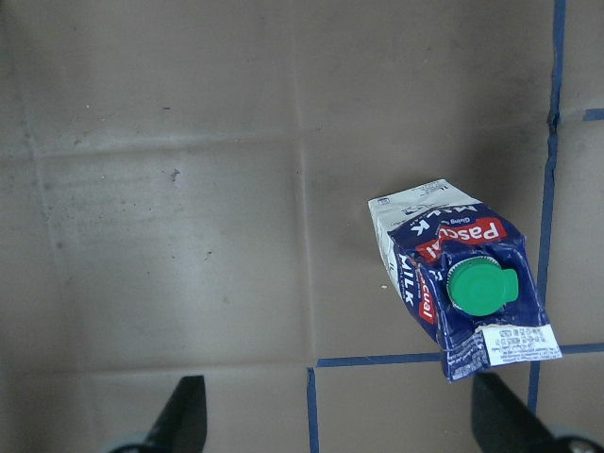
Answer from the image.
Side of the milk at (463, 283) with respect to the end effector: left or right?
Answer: Right, no doubt.
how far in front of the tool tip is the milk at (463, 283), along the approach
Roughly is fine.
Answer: Something like 3 inches.
